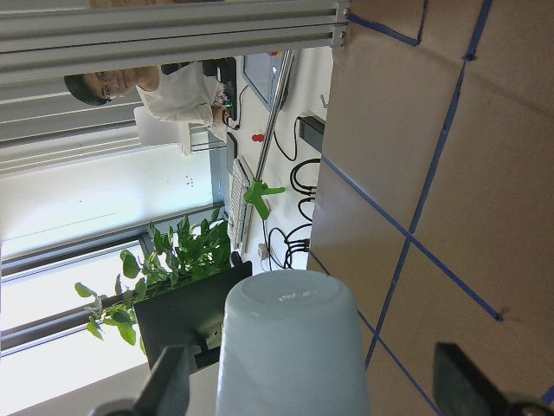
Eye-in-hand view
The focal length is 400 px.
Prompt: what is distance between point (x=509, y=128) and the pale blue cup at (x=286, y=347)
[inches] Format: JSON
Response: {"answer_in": 14.3}

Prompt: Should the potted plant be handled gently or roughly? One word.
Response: Gently

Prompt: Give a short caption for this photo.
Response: Sideways view of a taped workspace

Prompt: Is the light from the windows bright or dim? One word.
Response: Bright

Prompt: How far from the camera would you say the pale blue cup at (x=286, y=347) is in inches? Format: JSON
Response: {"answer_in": 5.8}

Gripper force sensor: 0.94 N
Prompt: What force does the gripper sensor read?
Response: The gripper force sensor reads 0.94 N.

